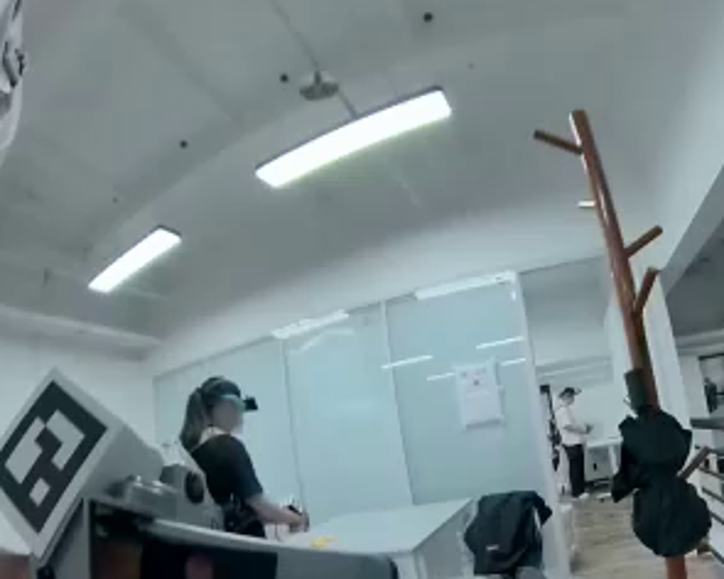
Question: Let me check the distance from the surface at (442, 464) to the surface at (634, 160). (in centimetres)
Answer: 279.8 centimetres

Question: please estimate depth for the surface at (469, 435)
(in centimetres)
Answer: 247.3 centimetres

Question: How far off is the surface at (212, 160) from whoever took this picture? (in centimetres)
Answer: 290.4 centimetres

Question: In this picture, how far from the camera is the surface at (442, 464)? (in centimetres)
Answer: 250.5 centimetres

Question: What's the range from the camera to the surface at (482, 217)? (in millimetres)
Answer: 2879 millimetres

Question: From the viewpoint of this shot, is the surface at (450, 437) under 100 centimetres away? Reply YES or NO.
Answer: NO

